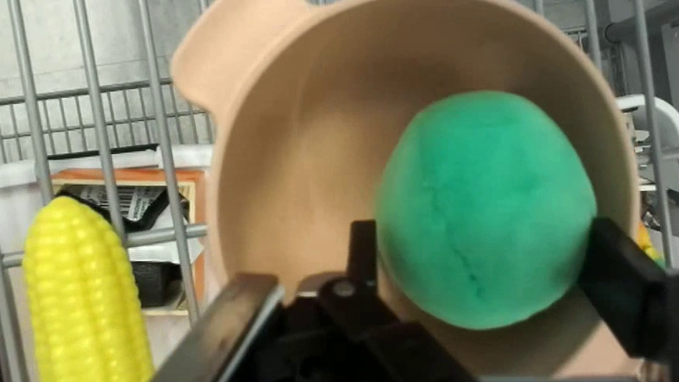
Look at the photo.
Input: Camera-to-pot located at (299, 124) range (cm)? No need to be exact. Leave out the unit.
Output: 19
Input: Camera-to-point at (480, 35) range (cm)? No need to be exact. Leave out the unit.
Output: 17
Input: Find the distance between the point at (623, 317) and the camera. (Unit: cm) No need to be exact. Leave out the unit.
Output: 13
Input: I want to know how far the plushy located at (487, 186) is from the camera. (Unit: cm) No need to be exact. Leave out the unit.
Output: 15
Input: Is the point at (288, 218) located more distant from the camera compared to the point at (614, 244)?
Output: Yes
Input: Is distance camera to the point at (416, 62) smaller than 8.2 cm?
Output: No
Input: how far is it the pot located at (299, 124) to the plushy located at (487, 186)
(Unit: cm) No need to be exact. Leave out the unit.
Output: 7
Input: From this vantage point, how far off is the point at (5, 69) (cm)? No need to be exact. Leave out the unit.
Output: 88
